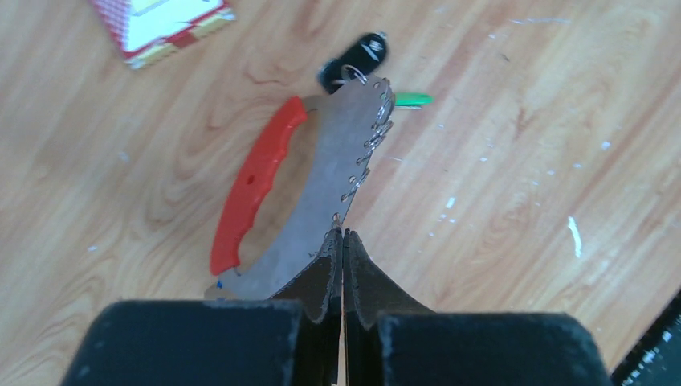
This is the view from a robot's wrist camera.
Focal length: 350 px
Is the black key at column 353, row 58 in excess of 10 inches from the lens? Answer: no
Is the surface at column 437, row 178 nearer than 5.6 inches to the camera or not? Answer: no
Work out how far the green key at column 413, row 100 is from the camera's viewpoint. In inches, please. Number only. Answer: 9.1
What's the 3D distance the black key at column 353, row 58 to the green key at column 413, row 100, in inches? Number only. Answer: 1.9
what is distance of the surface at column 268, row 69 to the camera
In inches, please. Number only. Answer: 8.6
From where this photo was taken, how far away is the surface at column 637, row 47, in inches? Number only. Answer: 9.7
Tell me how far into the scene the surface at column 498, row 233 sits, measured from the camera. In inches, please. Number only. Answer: 10.2
